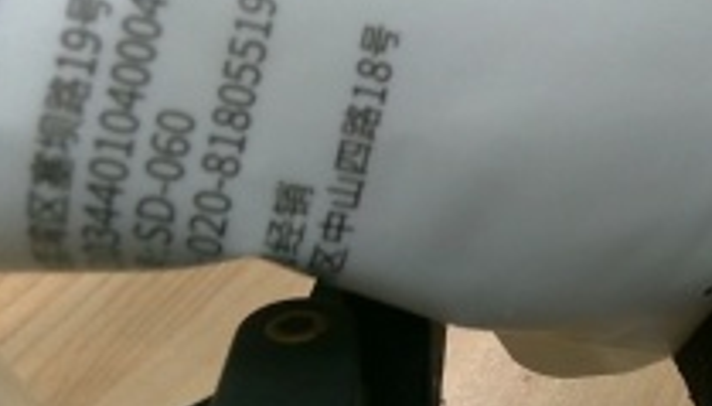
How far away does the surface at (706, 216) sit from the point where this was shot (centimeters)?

6.3

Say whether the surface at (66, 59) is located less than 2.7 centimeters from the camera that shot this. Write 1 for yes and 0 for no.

0

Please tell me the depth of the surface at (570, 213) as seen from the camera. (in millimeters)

61

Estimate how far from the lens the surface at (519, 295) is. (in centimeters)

6.5

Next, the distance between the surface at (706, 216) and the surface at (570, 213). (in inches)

0.5

